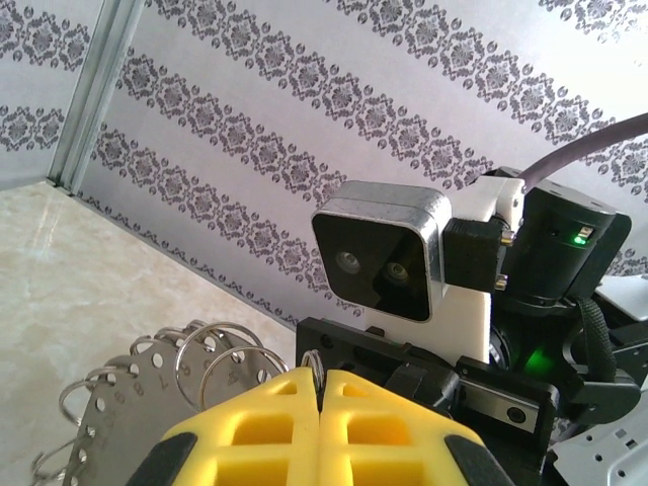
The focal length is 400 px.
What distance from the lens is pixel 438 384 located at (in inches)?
5.37

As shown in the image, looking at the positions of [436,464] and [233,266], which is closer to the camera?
[436,464]

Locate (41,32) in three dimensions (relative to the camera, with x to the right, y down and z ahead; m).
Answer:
(-0.364, -0.282, 0.520)

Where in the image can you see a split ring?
(312,360)

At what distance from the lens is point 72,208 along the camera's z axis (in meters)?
0.601

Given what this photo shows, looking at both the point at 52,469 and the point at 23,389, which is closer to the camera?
the point at 52,469

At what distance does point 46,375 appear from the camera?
0.358 metres

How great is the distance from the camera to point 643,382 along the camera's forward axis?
0.234m

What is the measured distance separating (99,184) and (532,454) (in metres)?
0.755

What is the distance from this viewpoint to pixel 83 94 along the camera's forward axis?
635mm

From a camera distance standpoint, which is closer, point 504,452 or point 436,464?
point 436,464

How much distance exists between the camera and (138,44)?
0.625 m

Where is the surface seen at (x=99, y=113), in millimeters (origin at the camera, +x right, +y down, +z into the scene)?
(-363, -221, 660)

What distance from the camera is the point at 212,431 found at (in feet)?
0.213

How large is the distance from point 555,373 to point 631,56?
54.7cm

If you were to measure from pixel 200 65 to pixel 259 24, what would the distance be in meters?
0.111

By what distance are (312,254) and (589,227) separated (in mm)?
529

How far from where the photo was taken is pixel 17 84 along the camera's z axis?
53.0 cm
